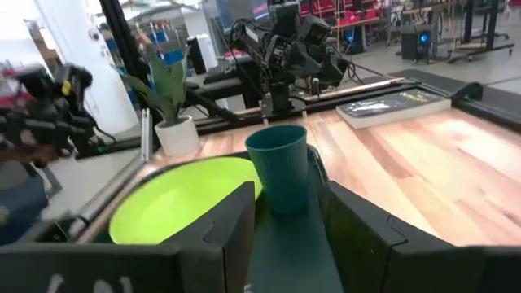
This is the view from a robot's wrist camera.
### how big is the cup near x=278, y=176 lengthwise
Report lengths in cm. Round it.
12

### Jaw opening for the cup near x=278, y=176 in cm? Round it.
6

